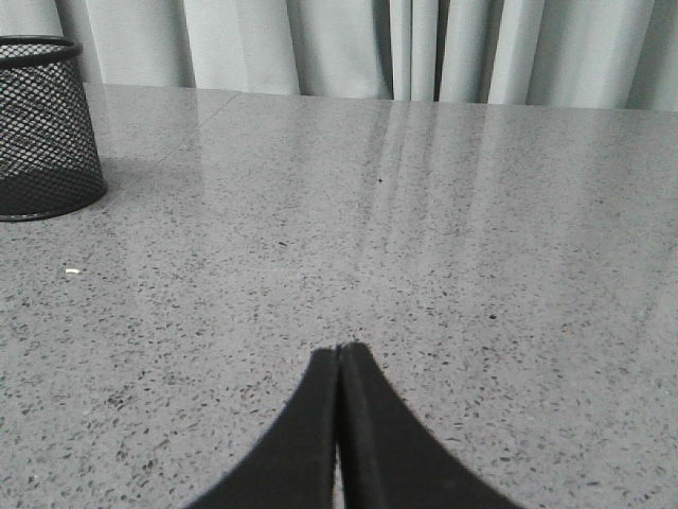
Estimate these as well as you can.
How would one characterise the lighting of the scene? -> Fairly even and soft
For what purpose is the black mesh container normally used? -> Holding small items or waste
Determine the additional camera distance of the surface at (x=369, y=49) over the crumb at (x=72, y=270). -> around 33.9 cm
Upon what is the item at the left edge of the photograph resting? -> A speckled grey surface
